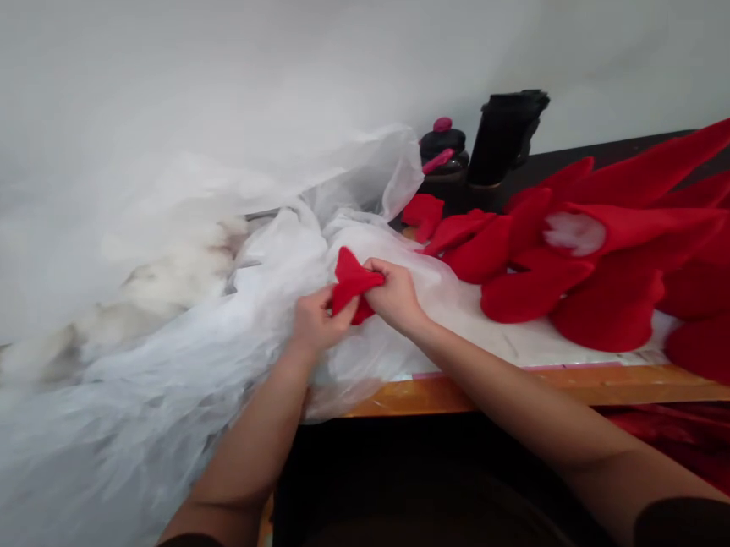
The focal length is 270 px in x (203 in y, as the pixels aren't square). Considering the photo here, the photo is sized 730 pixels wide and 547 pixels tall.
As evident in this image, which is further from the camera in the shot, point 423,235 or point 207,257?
point 423,235

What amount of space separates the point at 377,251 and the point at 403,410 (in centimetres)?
25.9

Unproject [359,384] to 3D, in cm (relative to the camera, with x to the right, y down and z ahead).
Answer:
(-0.9, 17.6, 33.5)

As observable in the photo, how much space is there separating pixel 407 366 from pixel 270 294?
213 millimetres

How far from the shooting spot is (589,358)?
1.213 feet

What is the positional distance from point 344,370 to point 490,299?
228 mm

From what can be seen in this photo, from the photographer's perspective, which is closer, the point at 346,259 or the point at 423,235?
the point at 346,259

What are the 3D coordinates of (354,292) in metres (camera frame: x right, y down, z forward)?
(-0.013, 0.028, 0.313)

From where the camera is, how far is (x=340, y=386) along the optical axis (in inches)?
12.91

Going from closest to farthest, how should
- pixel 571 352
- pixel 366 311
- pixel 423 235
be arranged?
pixel 366 311, pixel 571 352, pixel 423 235

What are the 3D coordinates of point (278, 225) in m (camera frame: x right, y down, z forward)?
(-0.137, -0.101, 0.403)

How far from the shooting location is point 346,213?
45.3 cm

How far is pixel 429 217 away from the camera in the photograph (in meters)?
0.514

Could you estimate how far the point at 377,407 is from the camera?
1.090ft

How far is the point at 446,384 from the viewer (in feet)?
1.166

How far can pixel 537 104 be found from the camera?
0.417 m

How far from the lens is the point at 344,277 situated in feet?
1.044

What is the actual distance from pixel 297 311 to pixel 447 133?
0.489 meters

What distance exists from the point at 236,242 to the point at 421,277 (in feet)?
1.144

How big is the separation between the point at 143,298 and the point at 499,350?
486 mm

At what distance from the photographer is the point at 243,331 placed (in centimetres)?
30.8

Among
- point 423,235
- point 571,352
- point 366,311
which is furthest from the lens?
point 423,235

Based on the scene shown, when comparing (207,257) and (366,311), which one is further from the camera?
(207,257)
